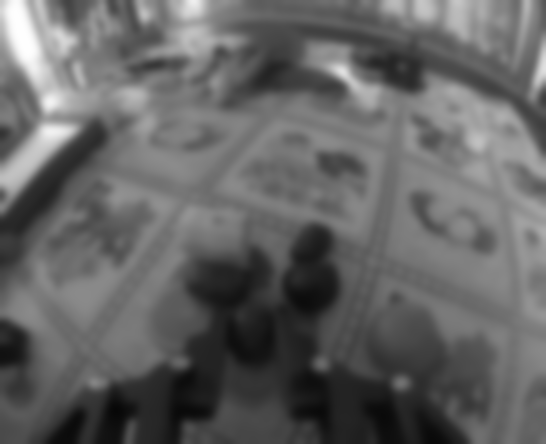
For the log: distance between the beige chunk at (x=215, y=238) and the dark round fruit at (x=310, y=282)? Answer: Estimated: 49 mm.
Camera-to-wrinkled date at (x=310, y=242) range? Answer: 135 mm from the camera.
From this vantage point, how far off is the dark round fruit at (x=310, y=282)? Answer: Approximately 117 mm.
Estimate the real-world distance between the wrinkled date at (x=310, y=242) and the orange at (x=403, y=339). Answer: 67 mm
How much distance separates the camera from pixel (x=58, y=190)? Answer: 193 mm or so.
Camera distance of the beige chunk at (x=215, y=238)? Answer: Close to 121 mm.
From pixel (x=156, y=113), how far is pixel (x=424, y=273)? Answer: About 301 mm, straight-line.
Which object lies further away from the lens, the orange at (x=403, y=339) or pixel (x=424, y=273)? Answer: Pixel (x=424, y=273) sits farther back.
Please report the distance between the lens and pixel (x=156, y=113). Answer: The camera is 265 mm from pixel (x=156, y=113).
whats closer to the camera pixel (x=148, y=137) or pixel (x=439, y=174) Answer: Should be pixel (x=439, y=174).
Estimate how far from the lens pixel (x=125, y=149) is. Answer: It's roughly 222 mm from the lens.
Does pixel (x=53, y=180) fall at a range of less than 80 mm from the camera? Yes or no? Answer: no
